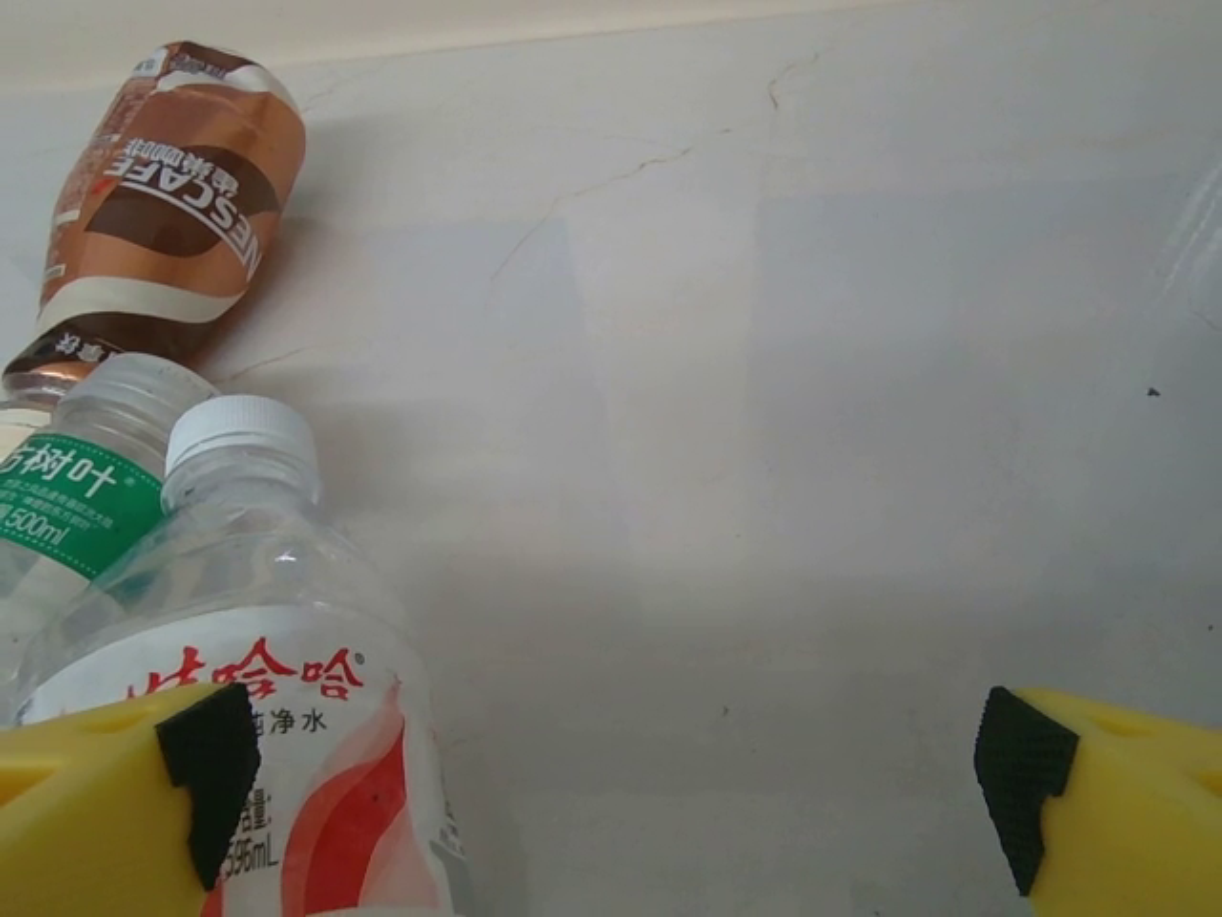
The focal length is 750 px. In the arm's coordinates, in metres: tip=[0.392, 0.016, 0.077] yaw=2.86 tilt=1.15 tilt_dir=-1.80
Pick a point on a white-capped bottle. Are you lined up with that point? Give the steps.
White-capped bottle: pixel (249, 631)
Spot straight below the gripper: (653, 842)
Gap right in the picture ~ -0.056 m
Gap up in the picture ~ 0.016 m
Picture right, in the arm's axes = (cos(yaw), sin(yaw)) = (cos(2.86), sin(2.86)) = (-0.961, 0.278)
Picture up, in the arm's axes = (-sin(yaw), cos(yaw)) = (-0.278, -0.961)
Move = gap right * picture right + gap up * picture up = -0.056 * (-0.961, 0.278) + 0.016 * (-0.278, -0.961) = (0.049, -0.031) m
Goal = tip + move = (0.392, 0.016) + (0.049, -0.031) = (0.441, -0.015) m
Distance to move = sqrt(0.049**2 + (-0.031)**2) = 0.058 m
Lined up (within 0.02 m)? 0.058 >= 0.02, so no
